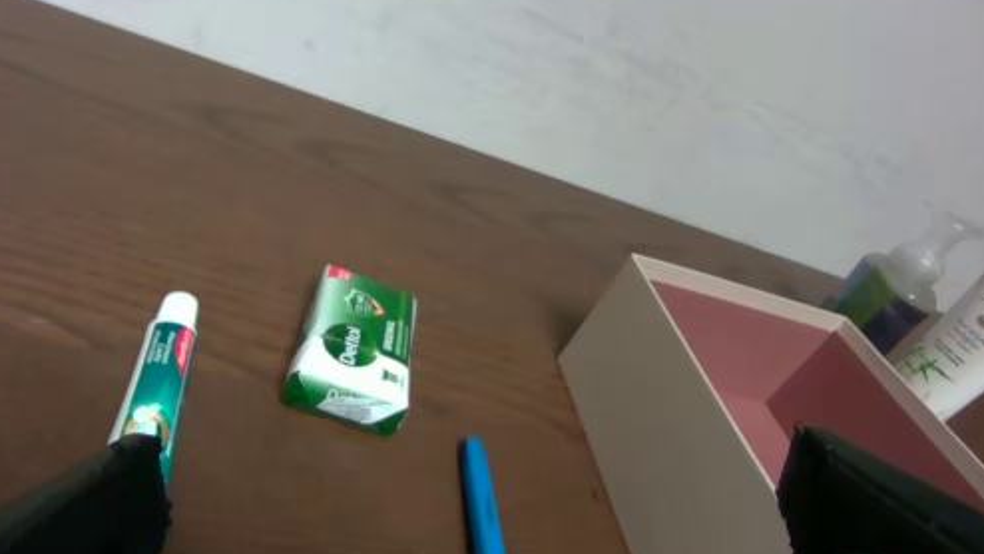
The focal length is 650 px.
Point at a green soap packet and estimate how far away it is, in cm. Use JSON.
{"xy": [347, 383], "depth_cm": 29.8}
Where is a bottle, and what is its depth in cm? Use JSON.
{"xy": [883, 297], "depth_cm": 57.0}
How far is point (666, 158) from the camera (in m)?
0.694
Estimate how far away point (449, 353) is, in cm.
38.7
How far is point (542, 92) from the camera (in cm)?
62.9
